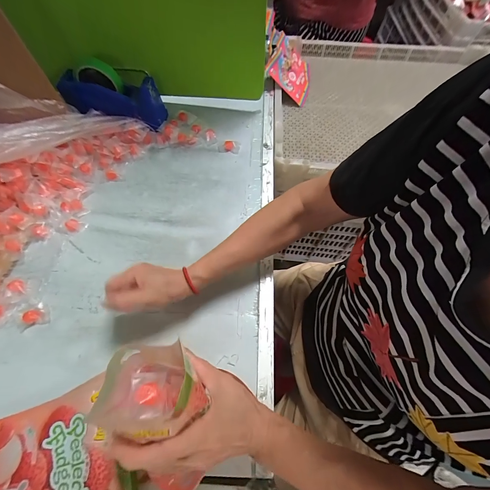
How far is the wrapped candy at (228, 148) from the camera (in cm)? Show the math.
Endpoints: (217, 145), (239, 148)
Actual size ≈ 5.2 cm
Apparent size = √((239 - 217)² + (148 - 145)²) = 22 px
Focal length ≈ 250 px
Depth = focal length × actual size / apparent size = 250 × 5.2 / 22 = 59.1 cm
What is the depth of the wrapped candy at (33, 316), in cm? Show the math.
Endpoints: (20, 320), (48, 312)
Actual size ≈ 4.7 cm
Apparent size = √((48 - 20)² + (320 - 312)²) = 29 px
Depth = focal length × actual size / apparent size = 250 × 4.7 / 29 = 40.5 cm
